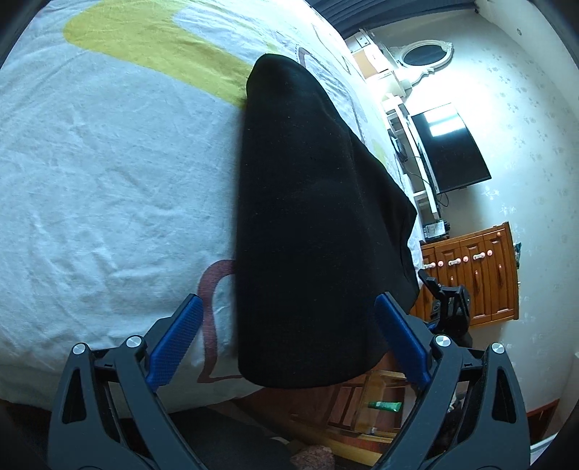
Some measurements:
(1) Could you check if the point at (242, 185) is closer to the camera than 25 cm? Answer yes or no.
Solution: Yes.
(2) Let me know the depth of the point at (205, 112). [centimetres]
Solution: Approx. 14 cm.
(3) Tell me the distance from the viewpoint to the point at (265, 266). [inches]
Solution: Approx. 5 in.
